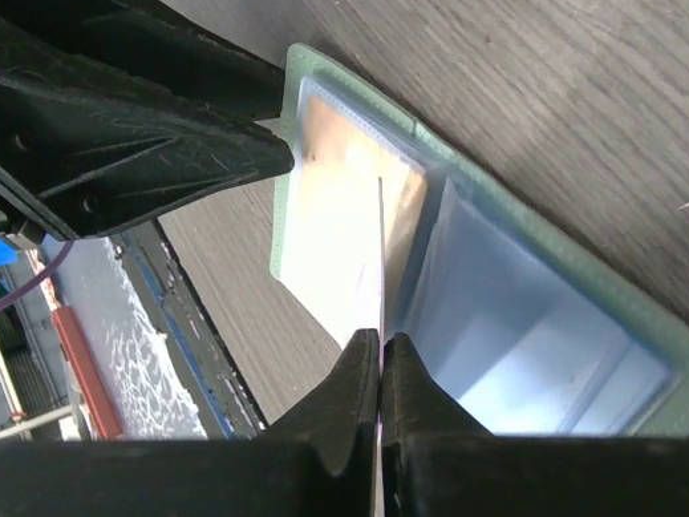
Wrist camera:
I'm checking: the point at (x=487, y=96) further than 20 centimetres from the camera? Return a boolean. False
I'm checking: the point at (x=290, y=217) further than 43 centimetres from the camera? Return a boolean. False
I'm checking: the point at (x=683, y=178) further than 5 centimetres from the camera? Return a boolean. True
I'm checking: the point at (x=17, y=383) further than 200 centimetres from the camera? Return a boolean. True
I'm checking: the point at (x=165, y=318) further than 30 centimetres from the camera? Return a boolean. True
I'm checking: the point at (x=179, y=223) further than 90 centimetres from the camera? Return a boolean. False
